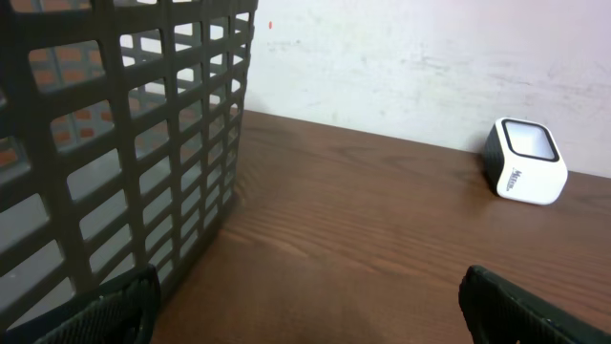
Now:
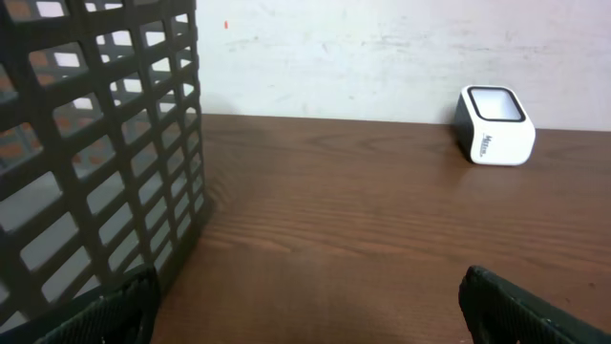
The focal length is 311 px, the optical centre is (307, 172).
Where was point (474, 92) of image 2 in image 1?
[508, 124]
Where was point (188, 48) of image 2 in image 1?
[243, 46]
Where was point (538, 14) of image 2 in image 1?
[586, 56]
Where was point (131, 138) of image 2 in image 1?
[184, 125]
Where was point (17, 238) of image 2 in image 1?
[80, 208]
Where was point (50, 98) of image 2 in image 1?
[128, 80]
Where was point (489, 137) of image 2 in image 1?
[518, 172]
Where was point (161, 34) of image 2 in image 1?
[222, 30]
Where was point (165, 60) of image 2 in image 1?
[221, 55]
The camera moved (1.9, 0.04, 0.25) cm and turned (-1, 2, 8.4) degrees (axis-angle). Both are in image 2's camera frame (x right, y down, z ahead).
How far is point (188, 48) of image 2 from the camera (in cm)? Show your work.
In image 1: (243, 46)
Lens distortion: small
With the camera's turn undone = (243, 46) rotated by (1, -2, -8.4) degrees = (213, 50)
Parallax in x = 213 - 188 = 25 px
Pixels from centre = 213 - 307 = -94 px
Depth = (focal length * move right - pixels from centre * move ahead) / parallax = (311 * 1.9 - (-94) * 0.25) / 25 = (590.9 - (-23.5)) / 25 = 614.4 / 25 = 24.6 cm
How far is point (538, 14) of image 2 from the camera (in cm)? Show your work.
In image 1: (586, 56)
Lens distortion: small
With the camera's turn undone = (586, 56) rotated by (1, -2, -8.4) degrees = (549, 15)
Parallax in x = 549 - 538 = 11 px
Pixels from centre = 549 - 307 = 242 px
Depth = (focal length * move right - pixels from centre * move ahead) / parallax = (311 * 1.9 - 242 * 0.25) / 11 = (590.9 - 60.5) / 11 = 530.4 / 11 = 48.2 cm
